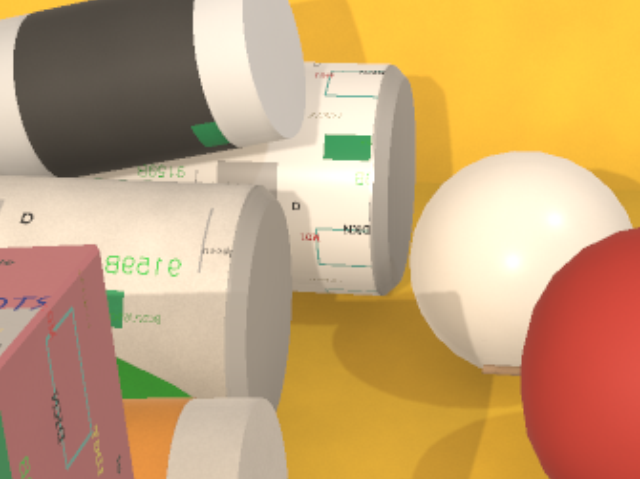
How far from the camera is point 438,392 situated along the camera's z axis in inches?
23.49

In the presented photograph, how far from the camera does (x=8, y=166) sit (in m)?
0.58

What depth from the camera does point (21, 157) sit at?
58.0 centimetres

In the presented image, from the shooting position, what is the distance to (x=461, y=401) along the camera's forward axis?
0.59 m

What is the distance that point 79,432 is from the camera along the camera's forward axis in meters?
0.29

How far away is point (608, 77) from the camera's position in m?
0.69

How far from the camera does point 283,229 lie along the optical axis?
0.58 m

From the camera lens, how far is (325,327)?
2.076 ft

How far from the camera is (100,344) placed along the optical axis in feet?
0.98
